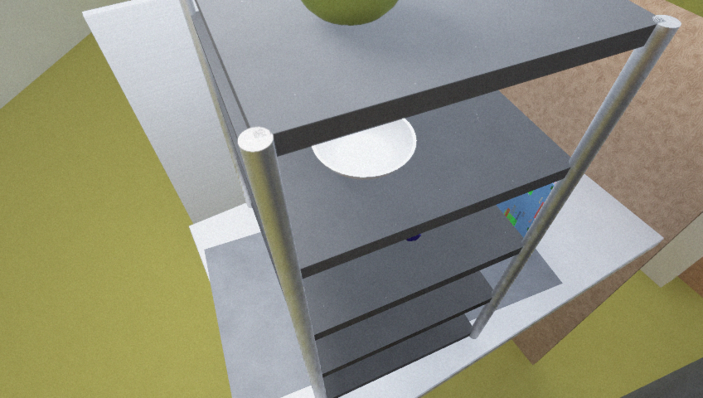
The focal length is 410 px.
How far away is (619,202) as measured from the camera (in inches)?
37.74

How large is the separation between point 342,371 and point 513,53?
1.978ft

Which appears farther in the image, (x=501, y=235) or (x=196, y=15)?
(x=196, y=15)

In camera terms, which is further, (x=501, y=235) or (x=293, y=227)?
(x=501, y=235)

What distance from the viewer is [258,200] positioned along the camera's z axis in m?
0.246

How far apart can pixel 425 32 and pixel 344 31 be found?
0.056 meters

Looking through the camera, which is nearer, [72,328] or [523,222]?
[523,222]

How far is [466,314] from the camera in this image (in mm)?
789

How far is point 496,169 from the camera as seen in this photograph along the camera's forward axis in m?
0.403

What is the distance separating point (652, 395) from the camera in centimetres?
91.7

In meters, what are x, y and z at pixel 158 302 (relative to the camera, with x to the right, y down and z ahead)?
(-0.817, 0.437, 1.737)

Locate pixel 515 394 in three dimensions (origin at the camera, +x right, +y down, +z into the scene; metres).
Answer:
(0.601, 0.717, 1.505)

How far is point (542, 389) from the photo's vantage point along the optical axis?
1515 millimetres

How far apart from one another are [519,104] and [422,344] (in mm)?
722

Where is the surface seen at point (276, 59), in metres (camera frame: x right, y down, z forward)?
(-0.048, -0.090, 0.264)

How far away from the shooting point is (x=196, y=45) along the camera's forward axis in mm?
631

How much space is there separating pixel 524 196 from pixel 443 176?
468 millimetres

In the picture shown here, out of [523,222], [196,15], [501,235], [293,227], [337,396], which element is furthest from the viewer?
[523,222]

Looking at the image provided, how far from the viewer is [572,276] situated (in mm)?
839

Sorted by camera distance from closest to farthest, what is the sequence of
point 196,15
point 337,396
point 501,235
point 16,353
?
point 501,235 → point 196,15 → point 337,396 → point 16,353

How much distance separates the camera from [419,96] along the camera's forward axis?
245mm

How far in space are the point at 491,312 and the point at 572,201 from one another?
1.489ft

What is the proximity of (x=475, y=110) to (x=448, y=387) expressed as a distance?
1346 mm
